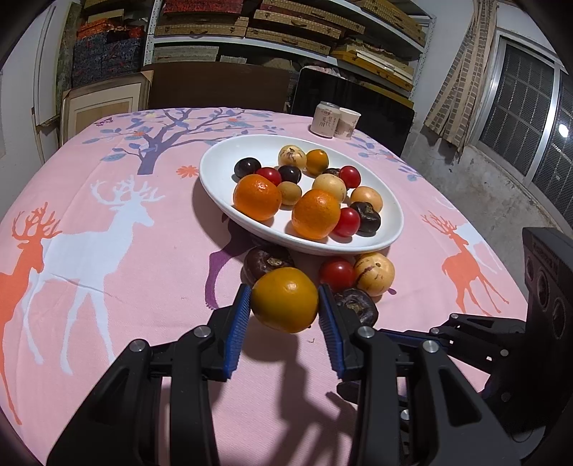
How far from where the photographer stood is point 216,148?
26.0 cm

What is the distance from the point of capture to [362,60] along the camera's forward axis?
3.376 feet

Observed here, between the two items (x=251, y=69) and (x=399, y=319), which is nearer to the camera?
(x=399, y=319)

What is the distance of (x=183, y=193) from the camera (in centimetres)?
23.3

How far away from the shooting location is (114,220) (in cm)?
17.6

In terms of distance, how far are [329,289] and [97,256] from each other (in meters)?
0.191

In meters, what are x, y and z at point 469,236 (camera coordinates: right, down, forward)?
(0.382, 0.001, 0.332)

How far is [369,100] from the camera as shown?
3.971ft

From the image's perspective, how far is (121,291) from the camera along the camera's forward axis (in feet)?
0.429

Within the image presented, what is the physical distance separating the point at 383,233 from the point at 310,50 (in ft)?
4.546

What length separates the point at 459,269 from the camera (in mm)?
254

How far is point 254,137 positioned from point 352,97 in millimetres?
1242

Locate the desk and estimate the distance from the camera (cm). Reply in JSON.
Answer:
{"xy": [107, 251], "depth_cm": 15.0}

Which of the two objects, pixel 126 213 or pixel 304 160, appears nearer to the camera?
pixel 126 213

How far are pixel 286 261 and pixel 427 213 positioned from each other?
33.4 cm

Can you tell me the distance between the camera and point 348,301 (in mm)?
155

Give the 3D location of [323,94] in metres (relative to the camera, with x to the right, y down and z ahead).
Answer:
(0.245, -0.868, 1.128)

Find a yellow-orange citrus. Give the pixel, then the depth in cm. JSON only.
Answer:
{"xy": [285, 299], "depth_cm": 10.6}

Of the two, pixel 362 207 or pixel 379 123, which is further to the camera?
pixel 379 123
